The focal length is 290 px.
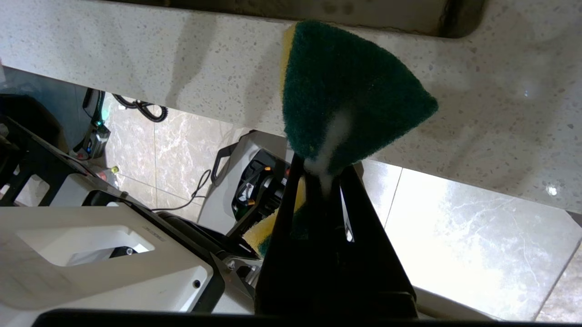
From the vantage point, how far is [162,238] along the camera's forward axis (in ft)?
1.376

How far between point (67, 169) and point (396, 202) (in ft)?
3.362

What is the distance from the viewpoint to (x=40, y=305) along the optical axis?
205 millimetres

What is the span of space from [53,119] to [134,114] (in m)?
0.639

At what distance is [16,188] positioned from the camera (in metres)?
0.483

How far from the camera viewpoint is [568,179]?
200 mm

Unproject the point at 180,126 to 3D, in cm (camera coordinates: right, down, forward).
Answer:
(-55.7, -17.8, 144.5)

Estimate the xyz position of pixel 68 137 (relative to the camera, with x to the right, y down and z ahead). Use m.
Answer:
(-1.323, -0.147, 1.703)

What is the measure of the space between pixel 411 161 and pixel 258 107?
0.477 ft

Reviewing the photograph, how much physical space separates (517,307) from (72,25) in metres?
1.444

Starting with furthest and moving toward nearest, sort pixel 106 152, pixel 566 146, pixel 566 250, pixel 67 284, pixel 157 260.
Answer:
pixel 106 152 → pixel 566 250 → pixel 157 260 → pixel 67 284 → pixel 566 146

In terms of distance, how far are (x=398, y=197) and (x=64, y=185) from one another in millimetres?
1025

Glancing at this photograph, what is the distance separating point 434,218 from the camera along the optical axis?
1078 mm

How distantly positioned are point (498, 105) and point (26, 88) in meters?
2.398

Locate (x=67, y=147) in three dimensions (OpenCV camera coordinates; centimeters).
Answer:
(-133.4, -9.0, 170.7)

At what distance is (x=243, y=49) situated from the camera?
0.268m

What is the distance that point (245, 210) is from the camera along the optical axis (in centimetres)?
112.1

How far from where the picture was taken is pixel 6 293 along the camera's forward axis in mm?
199

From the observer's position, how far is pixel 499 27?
19.4 cm

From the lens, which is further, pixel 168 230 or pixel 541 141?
pixel 168 230

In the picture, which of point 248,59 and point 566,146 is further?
point 248,59

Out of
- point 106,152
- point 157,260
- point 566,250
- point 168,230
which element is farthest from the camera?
point 106,152
